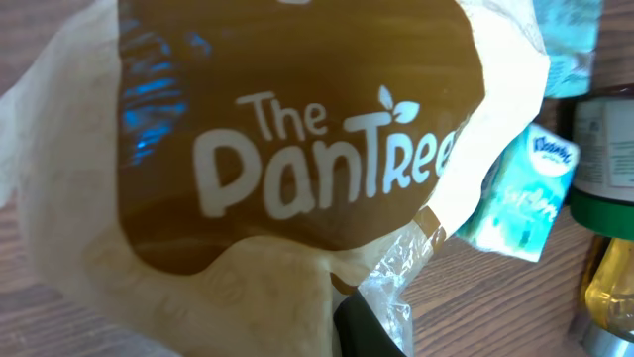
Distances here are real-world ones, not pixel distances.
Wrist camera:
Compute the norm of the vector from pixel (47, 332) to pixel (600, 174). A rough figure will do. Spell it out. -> thirty-one centimetres
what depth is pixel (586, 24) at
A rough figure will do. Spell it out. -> eighteen centimetres
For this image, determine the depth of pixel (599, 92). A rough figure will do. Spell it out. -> twenty-one centimetres
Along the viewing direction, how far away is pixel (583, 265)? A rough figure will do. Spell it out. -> twenty-six centimetres
